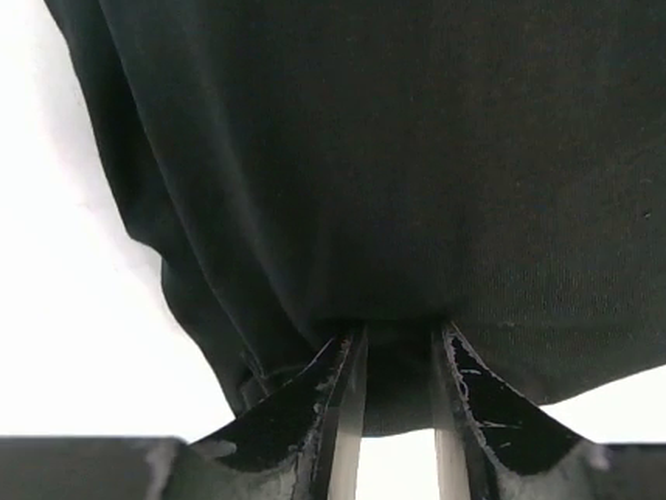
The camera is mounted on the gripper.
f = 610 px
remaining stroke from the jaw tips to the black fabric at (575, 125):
19 mm
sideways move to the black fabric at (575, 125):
Right by 37 mm
